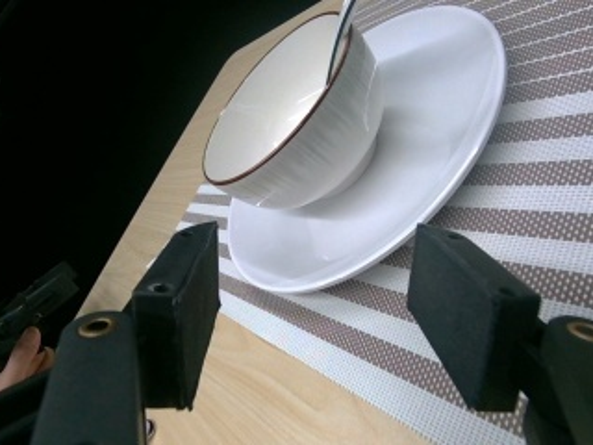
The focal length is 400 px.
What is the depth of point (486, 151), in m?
0.186
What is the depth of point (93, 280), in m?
1.114
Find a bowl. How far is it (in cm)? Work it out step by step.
Position in the image: (291, 139)
Edges: (236, 193), (369, 48)
Apparent size = √((369 - 236)² + (193 - 48)²) = 197 px
Physical size ≈ 9.7 cm
Depth = focal length · physical size / apparent size = 400 · 9.7 / 197 = 19.7 cm
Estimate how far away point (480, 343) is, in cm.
7.2
